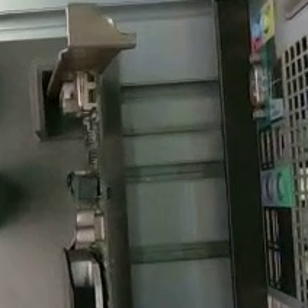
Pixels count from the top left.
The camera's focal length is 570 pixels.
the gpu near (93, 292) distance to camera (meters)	0.196
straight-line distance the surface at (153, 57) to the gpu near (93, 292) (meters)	0.132
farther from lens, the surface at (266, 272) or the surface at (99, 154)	surface at (266, 272)
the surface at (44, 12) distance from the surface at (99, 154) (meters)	0.105
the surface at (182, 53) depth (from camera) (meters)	0.286
